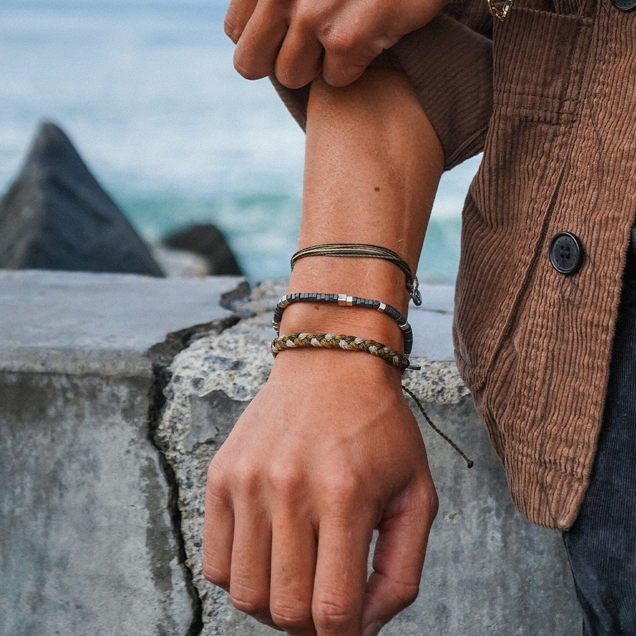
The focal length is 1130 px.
[request] What length does the beaded bracelet located at (345,303) have?
[reply] 6.7 cm.
[request] How long is the woven cord bracelet located at (364,348) in actual size?
[reply] 11.2 cm.
